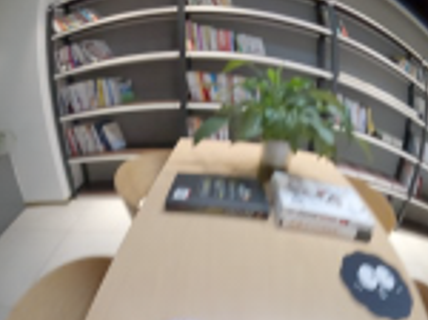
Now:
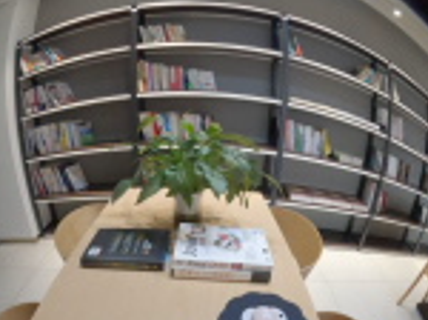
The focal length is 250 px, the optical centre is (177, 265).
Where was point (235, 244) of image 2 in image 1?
[335, 199]
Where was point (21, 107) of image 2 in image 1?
[54, 64]
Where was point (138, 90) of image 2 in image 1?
[186, 48]
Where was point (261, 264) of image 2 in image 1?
[364, 222]
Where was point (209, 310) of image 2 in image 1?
[328, 265]
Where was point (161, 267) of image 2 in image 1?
[266, 215]
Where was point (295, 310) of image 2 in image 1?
[395, 273]
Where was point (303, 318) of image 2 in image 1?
[403, 282]
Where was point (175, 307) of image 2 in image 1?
[294, 260]
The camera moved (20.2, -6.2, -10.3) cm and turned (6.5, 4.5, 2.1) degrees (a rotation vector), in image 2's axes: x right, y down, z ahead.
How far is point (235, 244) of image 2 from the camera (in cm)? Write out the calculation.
In image 1: (335, 199)
Lens distortion: too large to triangulate
Depth by eye ≈ 69.3 cm
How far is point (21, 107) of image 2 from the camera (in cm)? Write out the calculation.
In image 1: (54, 64)
Lens distortion: too large to triangulate
Depth by eye ≈ 152.9 cm
